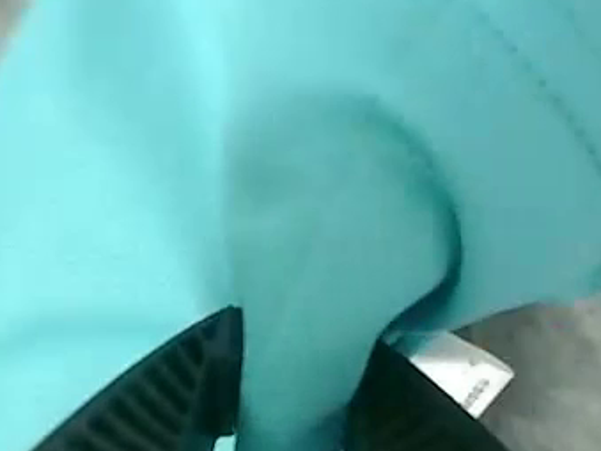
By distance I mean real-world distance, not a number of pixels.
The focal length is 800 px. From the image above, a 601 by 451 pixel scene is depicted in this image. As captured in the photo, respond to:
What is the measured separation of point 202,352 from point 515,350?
0.094 meters

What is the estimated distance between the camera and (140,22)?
0.537 feet

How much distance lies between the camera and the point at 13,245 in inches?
7.25

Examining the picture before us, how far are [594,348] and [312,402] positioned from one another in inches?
3.53

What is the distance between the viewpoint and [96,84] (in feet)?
0.557

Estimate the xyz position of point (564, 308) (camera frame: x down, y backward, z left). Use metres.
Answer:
(0.019, -0.183, -0.061)

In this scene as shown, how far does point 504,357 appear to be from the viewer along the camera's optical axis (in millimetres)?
189

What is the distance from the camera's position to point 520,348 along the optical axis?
187mm

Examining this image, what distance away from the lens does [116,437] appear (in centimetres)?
10.1

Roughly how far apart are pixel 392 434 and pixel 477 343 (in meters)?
0.090

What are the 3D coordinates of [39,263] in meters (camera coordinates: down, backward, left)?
(0.009, -0.184, 0.059)

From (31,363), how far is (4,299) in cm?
1.6

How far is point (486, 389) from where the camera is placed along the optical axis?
19.1cm

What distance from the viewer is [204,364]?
117 millimetres

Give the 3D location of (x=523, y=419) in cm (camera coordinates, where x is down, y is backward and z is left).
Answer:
(4.7, -19.3, -5.4)

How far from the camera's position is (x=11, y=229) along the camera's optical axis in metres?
0.183

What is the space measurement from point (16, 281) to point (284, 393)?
88 millimetres
